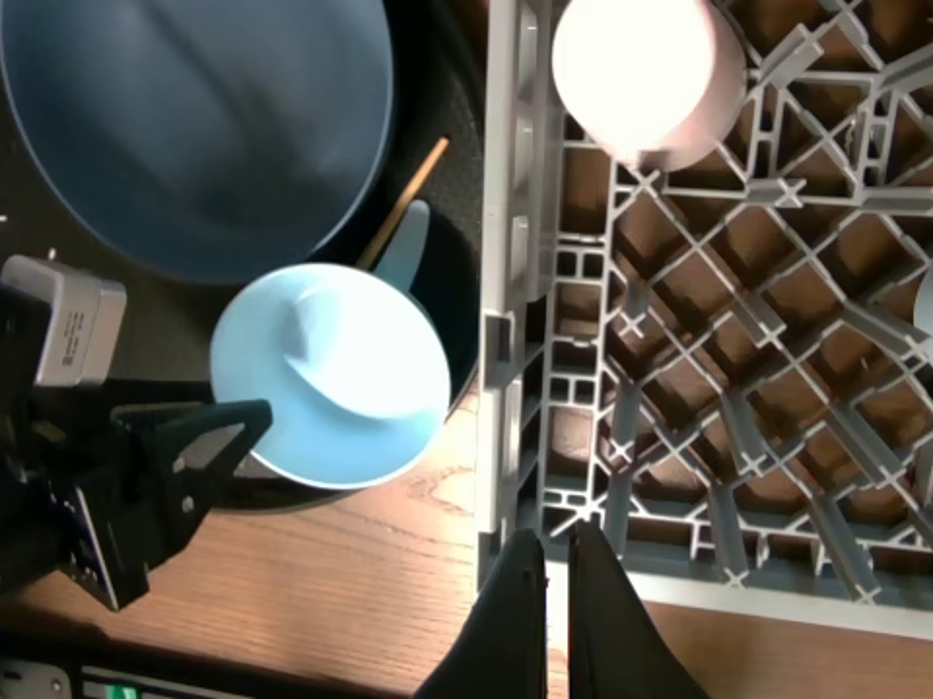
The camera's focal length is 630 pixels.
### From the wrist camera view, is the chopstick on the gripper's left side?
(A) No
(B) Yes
B

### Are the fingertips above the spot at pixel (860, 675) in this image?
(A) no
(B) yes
B

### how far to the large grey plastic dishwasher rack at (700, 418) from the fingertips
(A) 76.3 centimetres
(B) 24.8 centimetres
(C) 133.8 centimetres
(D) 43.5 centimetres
B

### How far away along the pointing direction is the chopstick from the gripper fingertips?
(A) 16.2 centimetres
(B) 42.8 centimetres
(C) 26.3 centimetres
C

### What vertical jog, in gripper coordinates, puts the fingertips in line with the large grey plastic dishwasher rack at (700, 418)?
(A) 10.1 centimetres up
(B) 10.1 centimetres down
B

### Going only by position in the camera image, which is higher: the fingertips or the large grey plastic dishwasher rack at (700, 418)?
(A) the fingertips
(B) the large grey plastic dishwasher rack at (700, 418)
B

